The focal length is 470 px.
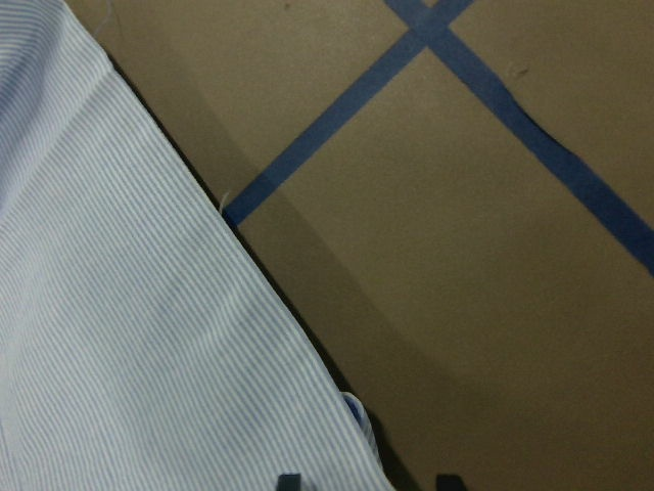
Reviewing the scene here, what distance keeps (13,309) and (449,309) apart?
8.28 inches

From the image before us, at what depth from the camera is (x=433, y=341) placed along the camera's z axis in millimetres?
173

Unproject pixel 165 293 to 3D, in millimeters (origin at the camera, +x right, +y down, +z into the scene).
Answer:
(-68, 20, 197)

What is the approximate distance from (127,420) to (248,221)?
98 mm

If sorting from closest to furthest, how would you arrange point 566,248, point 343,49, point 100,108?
point 566,248 → point 343,49 → point 100,108

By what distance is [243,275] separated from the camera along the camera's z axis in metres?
0.186

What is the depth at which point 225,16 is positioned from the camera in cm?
21.0

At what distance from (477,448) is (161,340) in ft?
0.424

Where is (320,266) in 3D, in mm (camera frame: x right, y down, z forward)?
(-3, 9, 188)

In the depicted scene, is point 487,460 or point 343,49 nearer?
point 487,460

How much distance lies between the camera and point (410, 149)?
180 mm

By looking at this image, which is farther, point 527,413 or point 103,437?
point 103,437

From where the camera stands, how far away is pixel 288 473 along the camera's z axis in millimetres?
165

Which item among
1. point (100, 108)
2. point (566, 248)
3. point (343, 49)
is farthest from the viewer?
point (100, 108)

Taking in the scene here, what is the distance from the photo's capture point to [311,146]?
0.633 ft

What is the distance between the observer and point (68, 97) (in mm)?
220

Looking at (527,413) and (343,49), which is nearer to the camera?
(527,413)

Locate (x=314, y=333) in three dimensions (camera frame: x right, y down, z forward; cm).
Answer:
(-0.6, 3.6, 18.7)

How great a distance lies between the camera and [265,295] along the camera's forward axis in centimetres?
18.3

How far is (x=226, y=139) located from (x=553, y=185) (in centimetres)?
13.2

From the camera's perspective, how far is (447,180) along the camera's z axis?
0.175 meters

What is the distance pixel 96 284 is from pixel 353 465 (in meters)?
0.137

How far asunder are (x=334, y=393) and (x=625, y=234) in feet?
0.365
